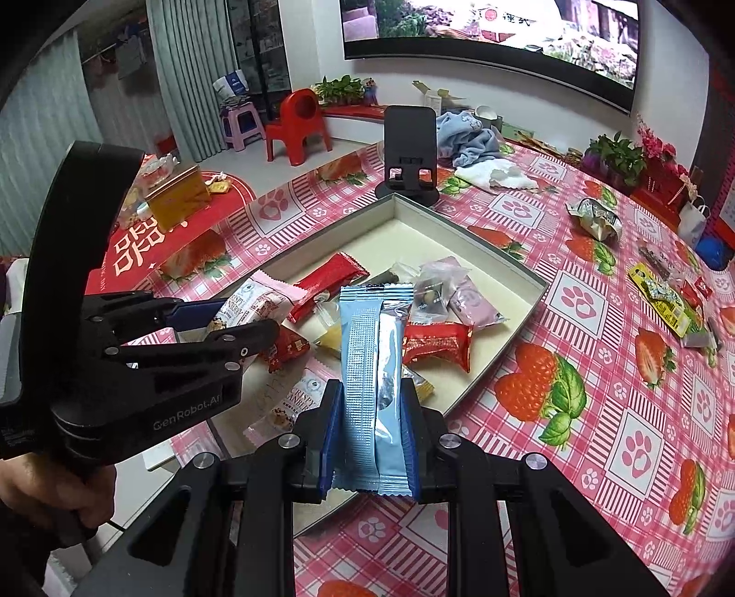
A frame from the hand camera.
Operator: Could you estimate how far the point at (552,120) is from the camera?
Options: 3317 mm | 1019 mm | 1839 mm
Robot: 1019 mm
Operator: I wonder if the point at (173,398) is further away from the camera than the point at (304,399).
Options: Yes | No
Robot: No
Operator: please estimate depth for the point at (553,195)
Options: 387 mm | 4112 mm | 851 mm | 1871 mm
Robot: 387 mm
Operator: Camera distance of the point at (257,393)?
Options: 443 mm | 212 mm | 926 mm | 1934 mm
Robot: 212 mm
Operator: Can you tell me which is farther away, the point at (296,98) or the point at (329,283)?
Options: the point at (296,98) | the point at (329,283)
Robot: the point at (296,98)
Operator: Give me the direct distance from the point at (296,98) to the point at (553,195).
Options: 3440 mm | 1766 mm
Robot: 1766 mm
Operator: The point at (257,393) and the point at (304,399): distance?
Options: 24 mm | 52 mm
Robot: 52 mm
